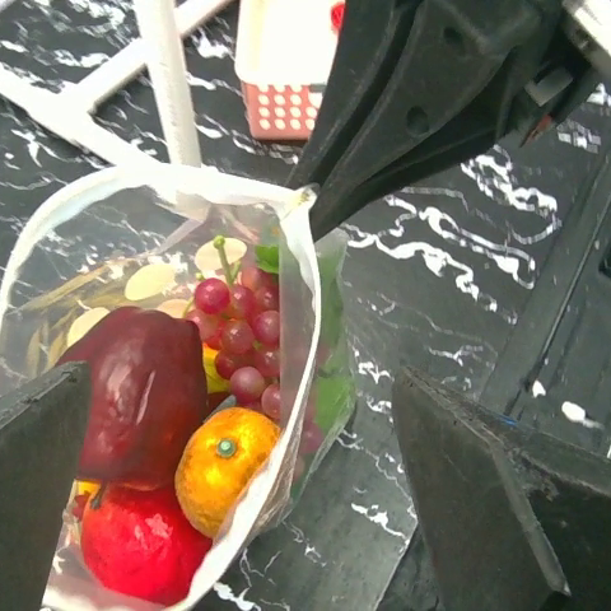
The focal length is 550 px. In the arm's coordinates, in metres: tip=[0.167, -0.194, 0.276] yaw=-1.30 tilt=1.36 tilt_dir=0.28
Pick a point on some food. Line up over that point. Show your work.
Food: at (232, 442)
Going straight down, the gripper lands at: (252, 448)
Error right in the image ≈ -0.007 m
Error up in the image ≈ 0.003 m
Image right, in the arm's axes = (cos(yaw), sin(yaw)) = (cos(-1.30), sin(-1.30)) = (0.267, -0.964)
Image up, in the arm's axes = (-sin(yaw), cos(yaw)) = (0.964, 0.267)
Move = error right × image right + error up × image up = -0.007 × (0.267, -0.964) + 0.003 × (0.964, 0.267) = (0.001, 0.008) m
Target = tip + move = (0.167, -0.194) + (0.001, 0.008) = (0.168, -0.186) m
Distance to move = √(0.001² + 0.008²) = 0.008 m
Lined up to begin with (within 0.02 m)? 0.008 < 0.02, so yes
